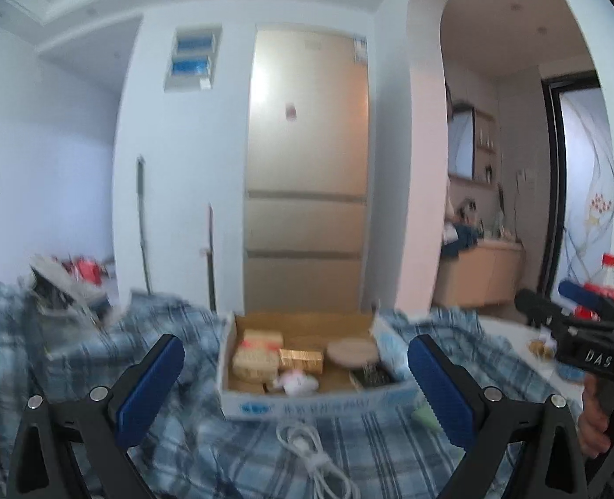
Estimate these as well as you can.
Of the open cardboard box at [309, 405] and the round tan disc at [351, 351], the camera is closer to the open cardboard box.
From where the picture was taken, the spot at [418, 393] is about 265 mm away.
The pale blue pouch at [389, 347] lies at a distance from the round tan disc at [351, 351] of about 54 mm.
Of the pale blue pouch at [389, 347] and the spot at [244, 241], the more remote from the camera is the spot at [244, 241].
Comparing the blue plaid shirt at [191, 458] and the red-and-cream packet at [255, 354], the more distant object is the red-and-cream packet.
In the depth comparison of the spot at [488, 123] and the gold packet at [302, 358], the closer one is the gold packet at [302, 358].
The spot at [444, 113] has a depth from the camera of 1191 mm.
